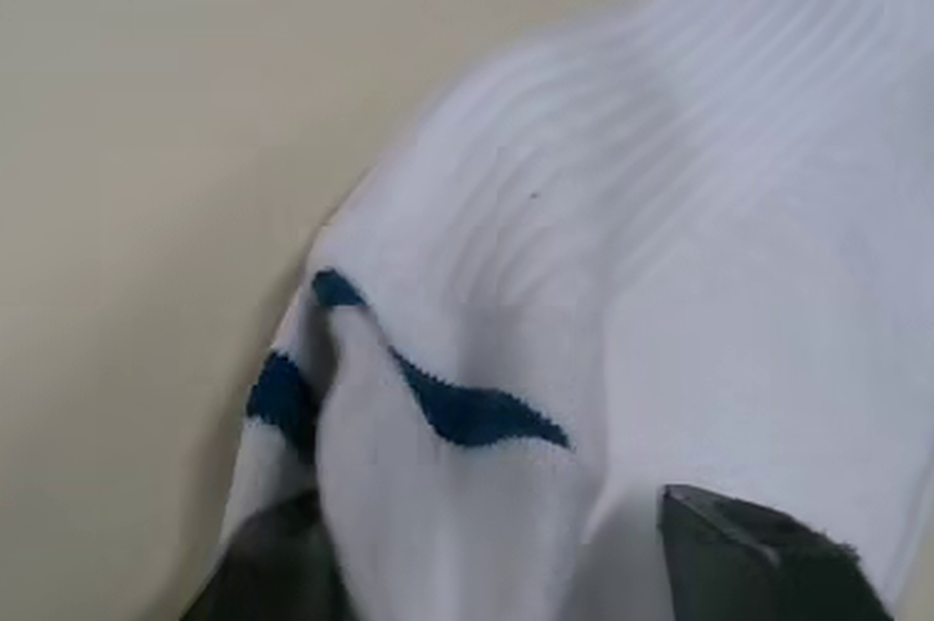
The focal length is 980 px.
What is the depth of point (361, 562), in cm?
8.8
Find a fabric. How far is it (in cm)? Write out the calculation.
Location: (724, 237)
Endpoints: (436, 105), (912, 552)
Size in pixels = sqrt((912 - 436)**2 + (552 - 105)**2) = 653 px
True size ~ 8.3 cm
Depth = focal length * true size / size in pixels = 980 * 8.3 / 653 = 12.5 cm
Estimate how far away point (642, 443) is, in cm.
11.3
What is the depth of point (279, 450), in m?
0.09
